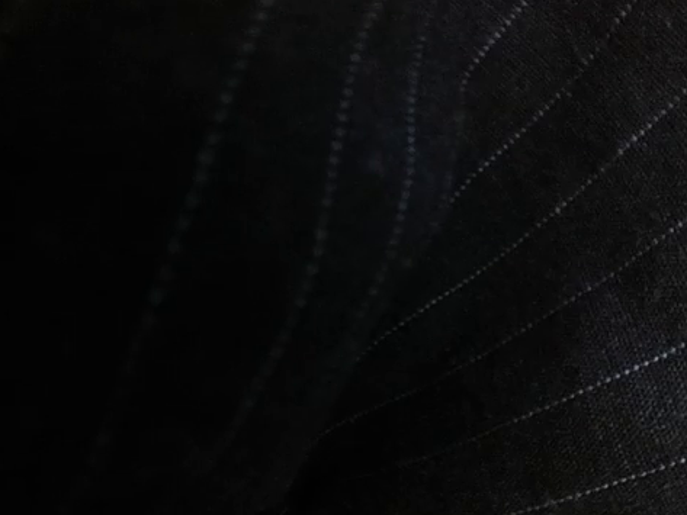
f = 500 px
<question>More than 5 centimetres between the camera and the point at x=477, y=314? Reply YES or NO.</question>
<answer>YES</answer>
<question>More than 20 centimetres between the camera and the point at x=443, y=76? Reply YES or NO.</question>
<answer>NO</answer>
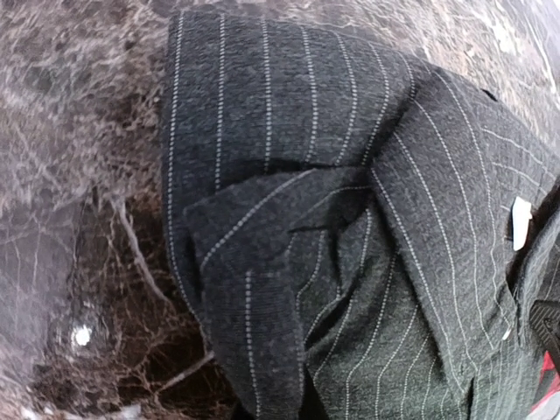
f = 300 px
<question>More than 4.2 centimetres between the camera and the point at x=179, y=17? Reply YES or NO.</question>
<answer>YES</answer>
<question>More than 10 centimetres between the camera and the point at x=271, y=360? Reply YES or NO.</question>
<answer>NO</answer>
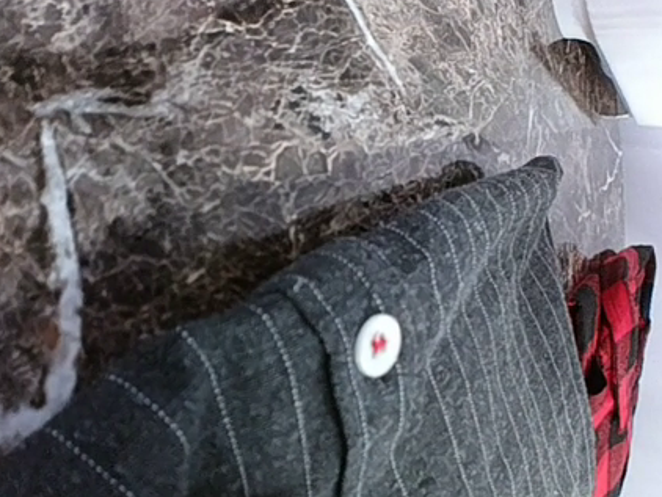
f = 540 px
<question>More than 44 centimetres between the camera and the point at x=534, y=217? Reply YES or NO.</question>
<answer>NO</answer>
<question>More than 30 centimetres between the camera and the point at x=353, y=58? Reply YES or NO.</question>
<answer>NO</answer>
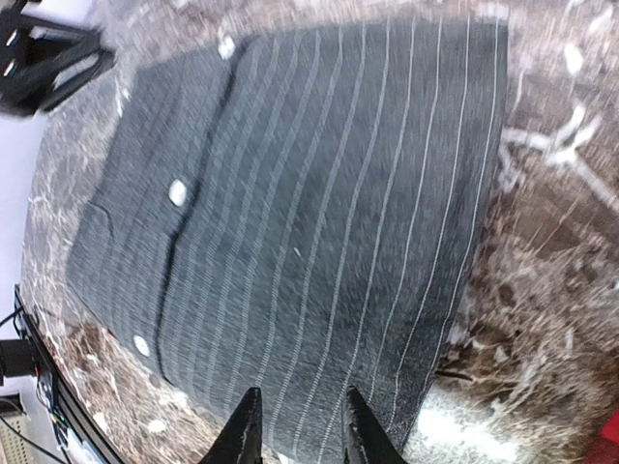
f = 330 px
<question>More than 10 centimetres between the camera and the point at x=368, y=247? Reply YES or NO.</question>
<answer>YES</answer>
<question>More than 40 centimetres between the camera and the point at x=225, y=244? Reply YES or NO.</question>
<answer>NO</answer>
